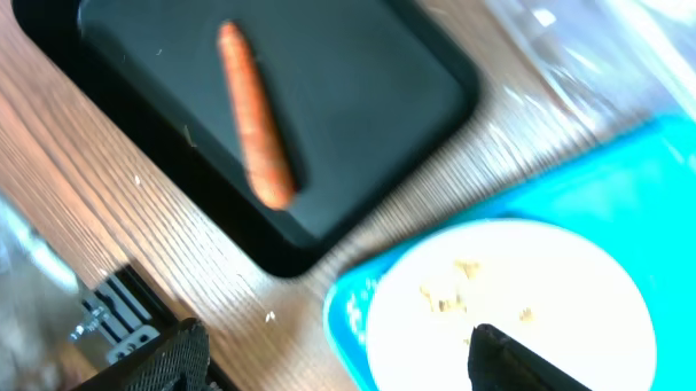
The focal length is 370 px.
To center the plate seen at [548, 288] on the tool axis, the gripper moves 14.2 centimetres right and 8.7 centimetres down.
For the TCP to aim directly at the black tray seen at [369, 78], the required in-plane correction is 2.0 centimetres right and 4.0 centimetres up.
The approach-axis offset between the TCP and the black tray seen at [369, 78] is 18.9 centimetres.
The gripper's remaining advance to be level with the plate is 13.0 centimetres.
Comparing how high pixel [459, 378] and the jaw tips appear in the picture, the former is lower.
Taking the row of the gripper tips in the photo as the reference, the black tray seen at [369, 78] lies above it.
